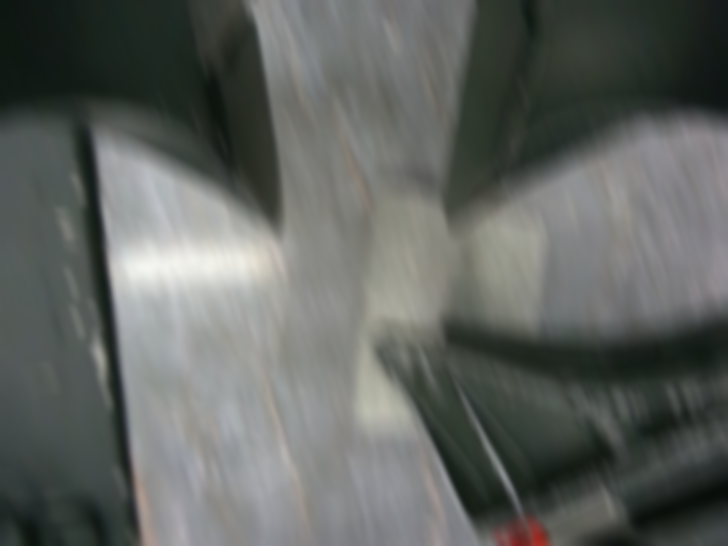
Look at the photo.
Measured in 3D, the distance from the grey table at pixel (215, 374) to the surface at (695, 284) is twenty-six centimetres.
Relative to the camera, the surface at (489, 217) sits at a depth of twenty-one centimetres.
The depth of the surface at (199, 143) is eight centimetres.
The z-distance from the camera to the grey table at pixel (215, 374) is twenty-one centimetres.
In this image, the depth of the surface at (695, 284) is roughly twenty-five centimetres.
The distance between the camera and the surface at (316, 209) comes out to twenty centimetres.
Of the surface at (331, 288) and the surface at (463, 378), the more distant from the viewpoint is the surface at (331, 288).
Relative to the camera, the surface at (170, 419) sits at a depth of twenty-one centimetres.
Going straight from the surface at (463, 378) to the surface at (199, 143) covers twelve centimetres.
